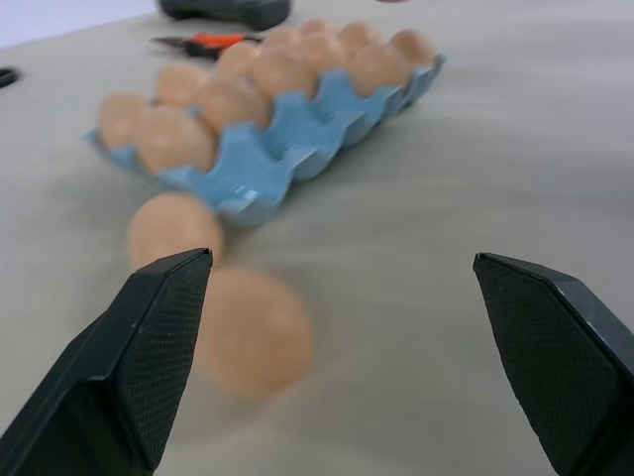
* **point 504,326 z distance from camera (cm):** 9
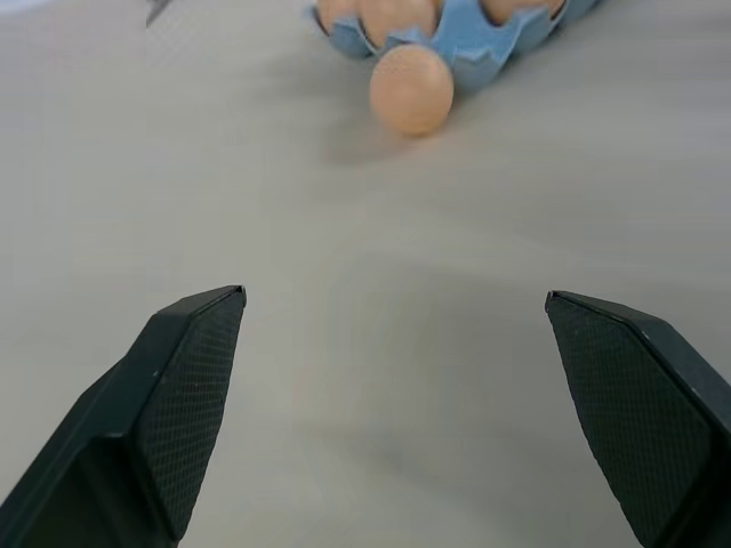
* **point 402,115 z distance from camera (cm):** 21
